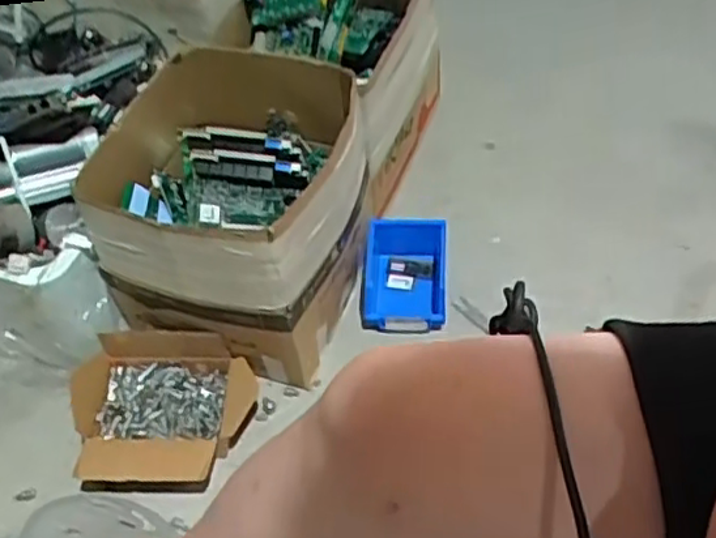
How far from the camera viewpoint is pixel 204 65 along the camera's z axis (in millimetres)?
887

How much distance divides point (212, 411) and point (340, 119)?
1.243ft

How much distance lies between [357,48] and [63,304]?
488 millimetres

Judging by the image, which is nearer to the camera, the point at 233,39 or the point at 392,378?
the point at 392,378

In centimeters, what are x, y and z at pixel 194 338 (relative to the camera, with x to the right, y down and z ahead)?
(-19.1, 8.2, 89.7)

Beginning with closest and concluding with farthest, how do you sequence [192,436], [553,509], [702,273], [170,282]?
[553,509]
[170,282]
[192,436]
[702,273]

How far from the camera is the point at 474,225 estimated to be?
107.4 centimetres

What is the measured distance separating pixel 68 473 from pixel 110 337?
16.1cm

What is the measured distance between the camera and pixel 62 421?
0.933m

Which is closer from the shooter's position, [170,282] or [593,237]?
[170,282]

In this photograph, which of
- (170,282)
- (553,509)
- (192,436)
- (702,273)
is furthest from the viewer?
(702,273)

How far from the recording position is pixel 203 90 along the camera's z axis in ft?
3.011

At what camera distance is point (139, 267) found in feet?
2.690

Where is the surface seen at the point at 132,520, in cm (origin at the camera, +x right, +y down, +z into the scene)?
(-23.4, 26.1, 79.6)

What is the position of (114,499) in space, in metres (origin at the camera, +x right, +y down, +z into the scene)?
(-0.267, 0.253, 0.842)

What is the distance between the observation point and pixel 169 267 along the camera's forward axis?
0.783m

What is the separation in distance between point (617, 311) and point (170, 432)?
640 millimetres

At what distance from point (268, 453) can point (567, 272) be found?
0.647 metres

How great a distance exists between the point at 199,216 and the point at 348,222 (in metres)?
0.199

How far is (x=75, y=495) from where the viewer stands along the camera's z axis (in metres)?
0.847

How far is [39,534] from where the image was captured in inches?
30.77

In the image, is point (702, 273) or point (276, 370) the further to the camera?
point (702, 273)

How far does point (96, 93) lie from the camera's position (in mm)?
870
